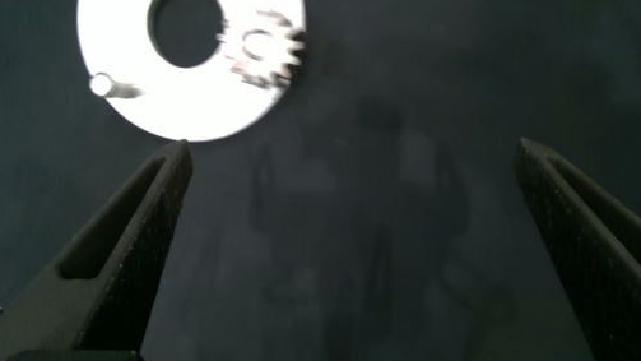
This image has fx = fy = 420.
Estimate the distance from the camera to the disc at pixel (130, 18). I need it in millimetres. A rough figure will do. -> 239 millimeters
